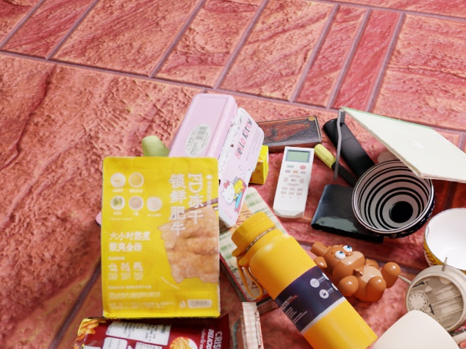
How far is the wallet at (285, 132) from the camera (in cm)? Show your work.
Endpoints: (264, 137), (320, 130)
Physical size ~ 10.1 cm
Apparent size = sqrt((320 - 264)**2 + (137 - 130)**2) = 56 px
Focal length ~ 670 px
Distance from the camera = focal length * physical size / apparent size = 670 * 10.1 / 56 = 120.8 cm
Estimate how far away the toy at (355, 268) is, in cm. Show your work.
Endpoints: (310, 250), (395, 283)
Physical size ~ 13.1 cm
Apparent size = sqrt((395 - 310)**2 + (283 - 250)**2) = 91 px
Distance from the camera = focal length * physical size / apparent size = 670 * 13.1 / 91 = 96.5 cm
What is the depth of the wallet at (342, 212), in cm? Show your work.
Endpoints: (311, 221), (383, 238)
Physical size ~ 11.7 cm
Apparent size = sqrt((383 - 311)**2 + (238 - 221)**2) = 74 px
Distance from the camera = focal length * physical size / apparent size = 670 * 11.7 / 74 = 105.9 cm
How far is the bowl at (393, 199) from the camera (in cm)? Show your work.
Endpoints: (351, 199), (434, 200)
Physical size ~ 12.4 cm
Apparent size = sqrt((434 - 351)**2 + (200 - 199)**2) = 83 px
Distance from the camera = focal length * physical size / apparent size = 670 * 12.4 / 83 = 100.1 cm
